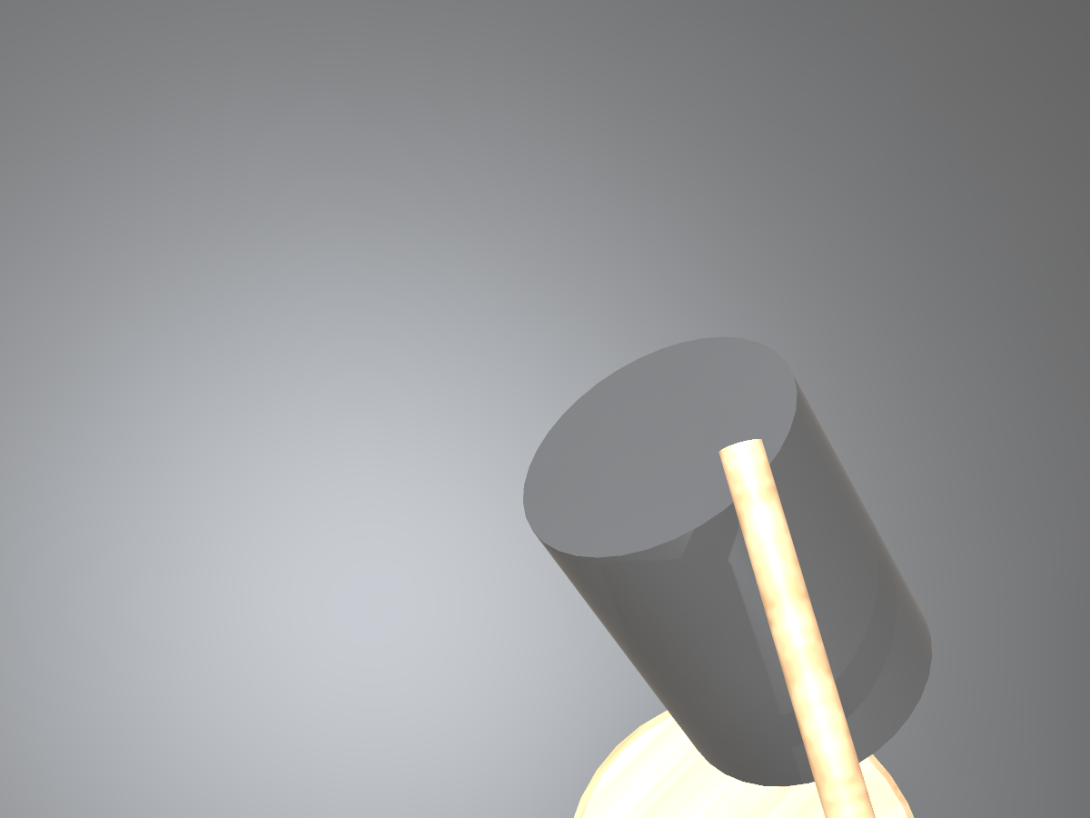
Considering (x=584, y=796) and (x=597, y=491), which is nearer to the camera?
(x=597, y=491)

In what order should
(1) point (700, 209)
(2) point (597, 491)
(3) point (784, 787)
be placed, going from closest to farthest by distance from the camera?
(2) point (597, 491) < (3) point (784, 787) < (1) point (700, 209)

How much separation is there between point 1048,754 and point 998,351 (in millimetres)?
164

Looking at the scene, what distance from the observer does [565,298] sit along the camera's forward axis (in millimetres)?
558

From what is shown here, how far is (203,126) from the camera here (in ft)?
1.935

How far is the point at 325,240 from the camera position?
0.570m

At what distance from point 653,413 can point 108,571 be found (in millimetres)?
290

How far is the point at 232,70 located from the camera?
59.9 centimetres

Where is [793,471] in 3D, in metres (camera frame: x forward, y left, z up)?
(0.299, -0.057, -0.014)

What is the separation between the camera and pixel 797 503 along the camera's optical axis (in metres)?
0.302

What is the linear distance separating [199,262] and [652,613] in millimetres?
334

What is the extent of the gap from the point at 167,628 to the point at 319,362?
125mm

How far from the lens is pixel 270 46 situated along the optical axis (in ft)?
1.976

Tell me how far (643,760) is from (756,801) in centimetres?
4.4

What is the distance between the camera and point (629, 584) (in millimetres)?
304

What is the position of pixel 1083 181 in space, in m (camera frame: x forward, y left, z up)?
(0.569, -0.236, 0.100)

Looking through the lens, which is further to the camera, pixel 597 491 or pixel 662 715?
pixel 662 715

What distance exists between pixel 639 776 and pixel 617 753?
12 millimetres

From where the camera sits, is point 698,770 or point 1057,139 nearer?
point 698,770

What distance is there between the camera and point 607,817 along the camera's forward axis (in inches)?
18.79

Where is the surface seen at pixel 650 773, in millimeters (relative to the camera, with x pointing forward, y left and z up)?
(482, -39, -136)

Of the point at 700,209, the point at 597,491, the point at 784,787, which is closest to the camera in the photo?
the point at 597,491

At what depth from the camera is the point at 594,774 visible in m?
0.485
